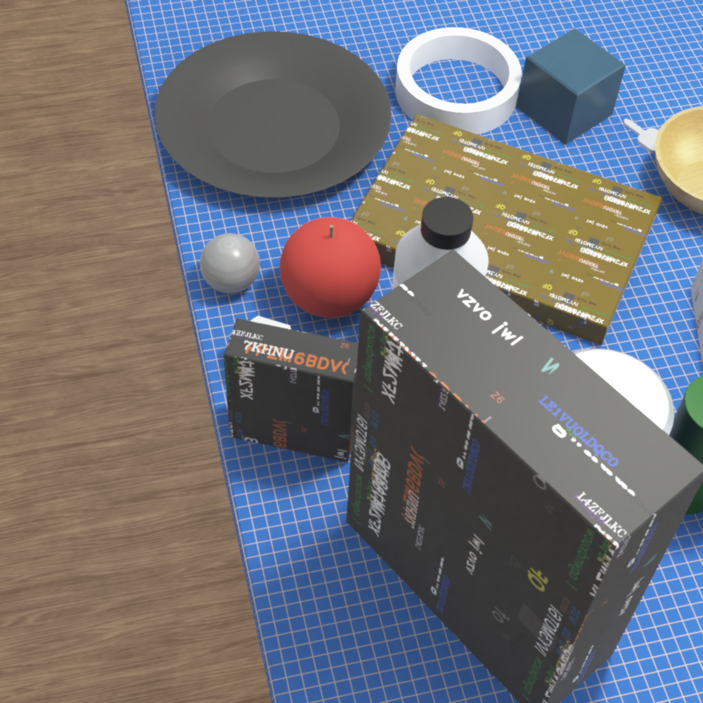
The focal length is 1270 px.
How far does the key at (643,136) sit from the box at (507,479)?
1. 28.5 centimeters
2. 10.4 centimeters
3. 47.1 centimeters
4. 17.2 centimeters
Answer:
3. 47.1 centimeters
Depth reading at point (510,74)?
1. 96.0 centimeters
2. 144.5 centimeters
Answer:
1. 96.0 centimeters
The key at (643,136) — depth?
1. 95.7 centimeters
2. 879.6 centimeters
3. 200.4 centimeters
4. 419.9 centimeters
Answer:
1. 95.7 centimeters
